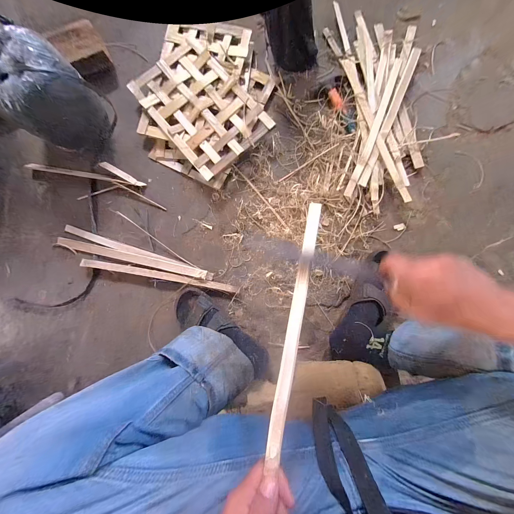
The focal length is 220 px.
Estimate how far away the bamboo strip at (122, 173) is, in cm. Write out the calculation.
Endpoints: (99, 162), (143, 187)
Physical size ~ 13.4 cm
Size in pixels = sqrt((143 - 99)**2 + (187 - 162)**2) = 51 px
Distance from the camera = focal length * physical size / size in pixels = 220 * 13.4 / 51 = 57.8 cm
